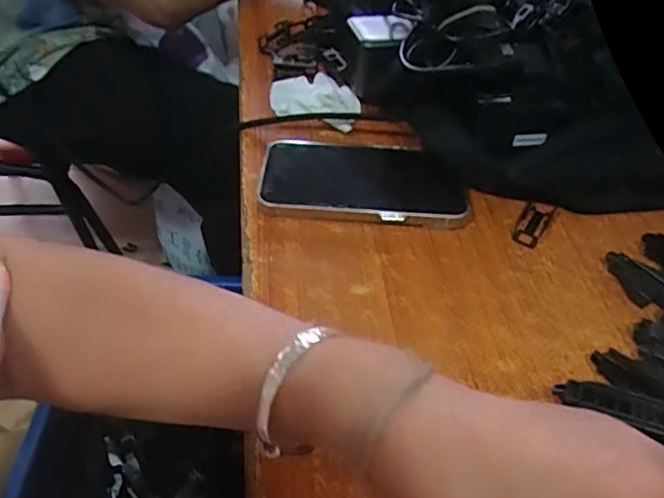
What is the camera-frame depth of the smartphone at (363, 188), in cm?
42.0
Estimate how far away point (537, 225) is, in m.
0.406
